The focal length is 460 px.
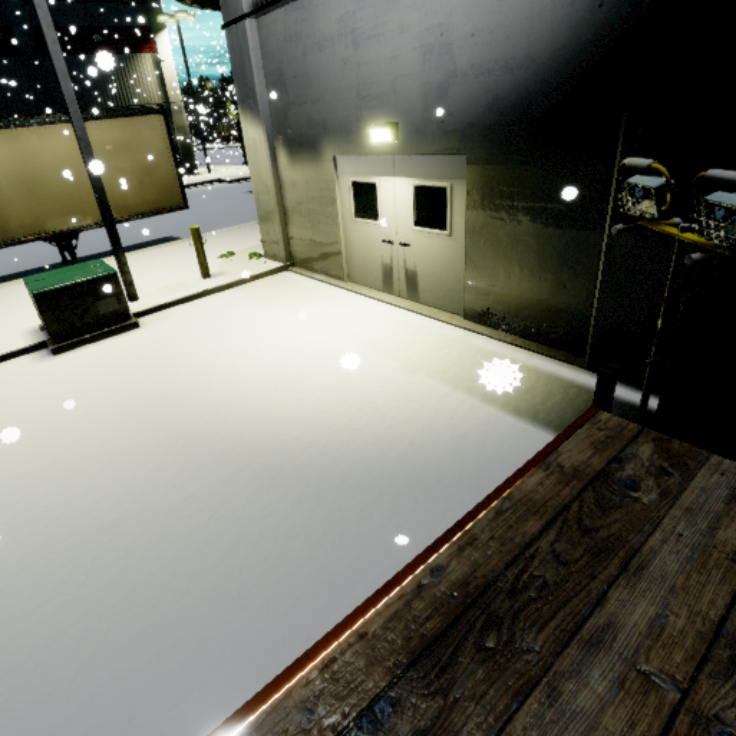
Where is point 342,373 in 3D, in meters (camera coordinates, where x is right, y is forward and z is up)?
(-0.38, 6.35, -0.06)

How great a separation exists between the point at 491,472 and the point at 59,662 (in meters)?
3.75

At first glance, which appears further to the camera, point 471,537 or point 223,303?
point 223,303

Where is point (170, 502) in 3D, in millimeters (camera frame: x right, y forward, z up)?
(-1945, 4433, -1303)

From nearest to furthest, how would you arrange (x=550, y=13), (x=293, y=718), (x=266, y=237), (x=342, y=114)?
(x=293, y=718), (x=550, y=13), (x=342, y=114), (x=266, y=237)

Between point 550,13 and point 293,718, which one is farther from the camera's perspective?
point 550,13

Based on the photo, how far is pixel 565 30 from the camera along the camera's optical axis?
4.80 metres

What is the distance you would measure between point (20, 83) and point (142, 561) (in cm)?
3309

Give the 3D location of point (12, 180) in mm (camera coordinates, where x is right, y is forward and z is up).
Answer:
(-8724, 10288, 4603)

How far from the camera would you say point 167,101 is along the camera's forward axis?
2975cm

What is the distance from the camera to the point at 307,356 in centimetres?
686

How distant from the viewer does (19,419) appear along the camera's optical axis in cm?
588

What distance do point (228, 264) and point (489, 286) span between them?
22.3 ft

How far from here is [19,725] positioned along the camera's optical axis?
9.46ft

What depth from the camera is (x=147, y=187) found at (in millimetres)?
12370

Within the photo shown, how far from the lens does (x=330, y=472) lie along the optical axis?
15.4ft

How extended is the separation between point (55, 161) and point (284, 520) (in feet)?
38.6

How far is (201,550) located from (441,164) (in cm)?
589

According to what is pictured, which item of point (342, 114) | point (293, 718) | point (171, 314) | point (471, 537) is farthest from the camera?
point (171, 314)

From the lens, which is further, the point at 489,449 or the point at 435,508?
the point at 489,449

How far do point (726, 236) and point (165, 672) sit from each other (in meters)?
4.28

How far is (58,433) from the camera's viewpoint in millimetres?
5534

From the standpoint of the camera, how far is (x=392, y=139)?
6.90 metres
